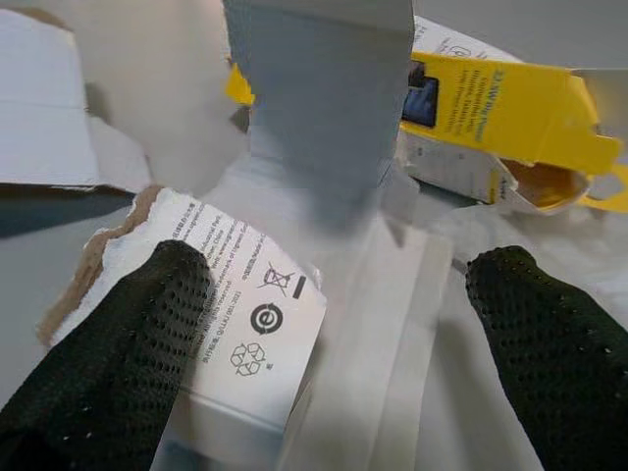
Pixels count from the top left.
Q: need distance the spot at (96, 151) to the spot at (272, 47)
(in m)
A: 0.100 meters
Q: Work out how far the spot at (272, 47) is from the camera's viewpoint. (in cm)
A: 12.5 centimeters
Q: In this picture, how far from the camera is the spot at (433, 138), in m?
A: 0.155 meters
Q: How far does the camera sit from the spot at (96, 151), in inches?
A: 6.9 inches
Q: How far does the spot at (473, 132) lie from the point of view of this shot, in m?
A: 0.145 meters
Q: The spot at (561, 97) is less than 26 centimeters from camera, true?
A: Yep
